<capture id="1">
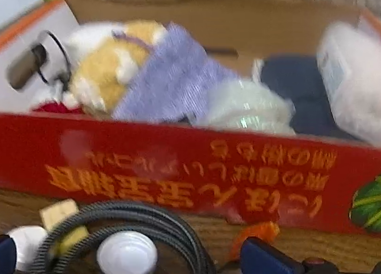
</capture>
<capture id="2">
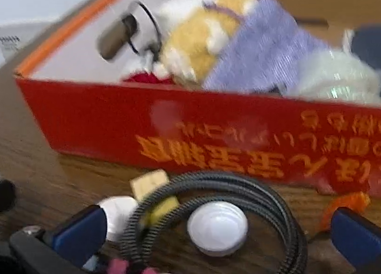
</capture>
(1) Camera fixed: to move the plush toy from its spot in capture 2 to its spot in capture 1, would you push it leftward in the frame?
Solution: yes
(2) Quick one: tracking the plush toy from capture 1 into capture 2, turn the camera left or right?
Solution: right
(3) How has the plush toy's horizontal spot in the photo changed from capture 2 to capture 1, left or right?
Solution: left
